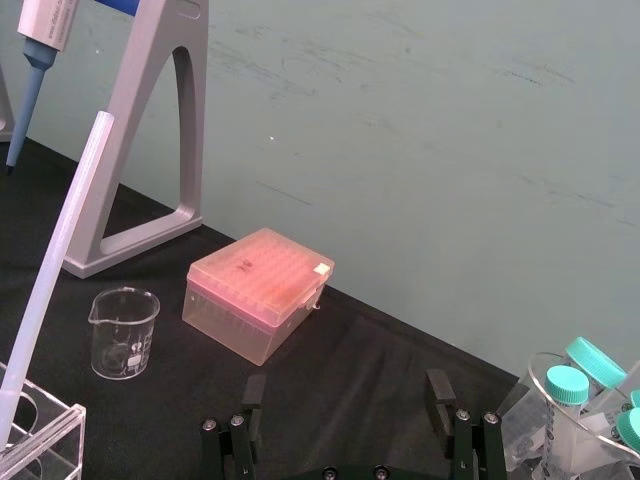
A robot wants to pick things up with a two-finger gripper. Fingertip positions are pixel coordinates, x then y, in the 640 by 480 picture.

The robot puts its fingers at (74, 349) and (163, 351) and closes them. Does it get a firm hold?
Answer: Yes

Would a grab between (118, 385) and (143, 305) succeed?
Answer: Yes

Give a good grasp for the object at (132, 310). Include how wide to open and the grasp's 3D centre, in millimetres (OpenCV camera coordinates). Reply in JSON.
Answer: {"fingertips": [[69, 338], [170, 340]], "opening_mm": 61, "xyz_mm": [-134, 62, 260]}

